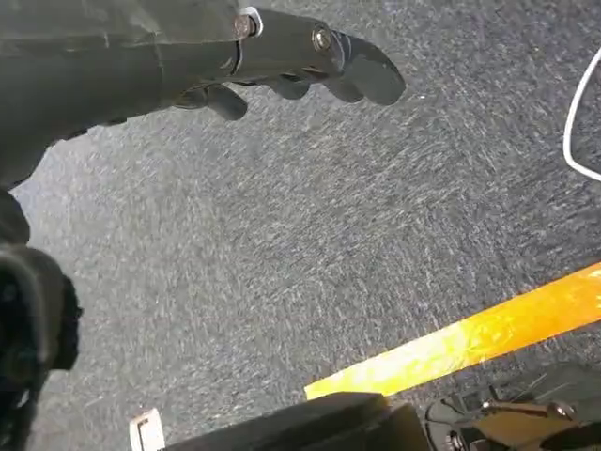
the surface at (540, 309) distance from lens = 44 centimeters
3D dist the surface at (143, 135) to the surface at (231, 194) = 38 centimeters
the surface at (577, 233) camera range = 43 centimeters
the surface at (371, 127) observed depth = 61 centimeters
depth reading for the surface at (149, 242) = 89 centimeters
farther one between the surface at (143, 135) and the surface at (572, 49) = The surface at (143, 135)
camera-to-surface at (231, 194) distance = 76 centimeters
